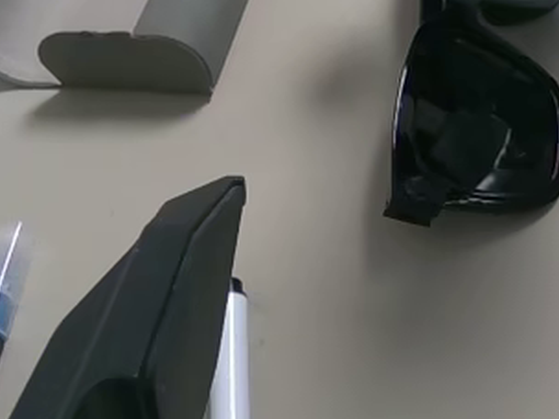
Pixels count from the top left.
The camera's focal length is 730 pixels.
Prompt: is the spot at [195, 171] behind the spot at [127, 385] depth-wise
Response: Yes

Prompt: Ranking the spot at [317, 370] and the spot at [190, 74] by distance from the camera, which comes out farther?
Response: The spot at [190, 74]

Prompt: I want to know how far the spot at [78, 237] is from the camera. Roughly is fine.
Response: 0.23 m

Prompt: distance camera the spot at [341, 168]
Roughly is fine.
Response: 0.22 m

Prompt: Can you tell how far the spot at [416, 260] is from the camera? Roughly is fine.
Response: 0.20 m

